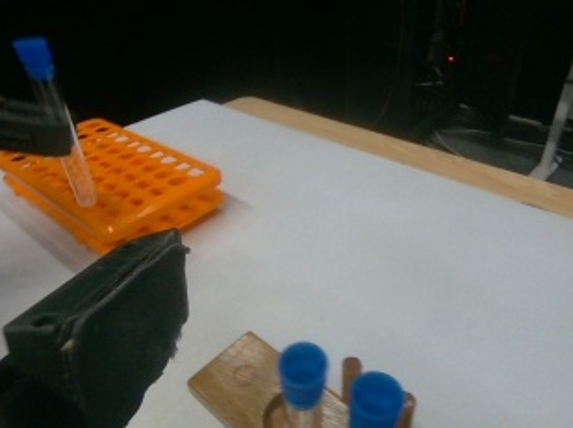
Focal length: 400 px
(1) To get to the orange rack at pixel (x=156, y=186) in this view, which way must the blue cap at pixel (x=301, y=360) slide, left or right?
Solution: left
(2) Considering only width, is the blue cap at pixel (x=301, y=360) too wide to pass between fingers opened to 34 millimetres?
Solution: No
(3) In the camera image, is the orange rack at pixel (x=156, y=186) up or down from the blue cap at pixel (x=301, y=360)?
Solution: up
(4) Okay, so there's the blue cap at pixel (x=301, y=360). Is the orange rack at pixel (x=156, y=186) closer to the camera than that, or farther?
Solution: farther
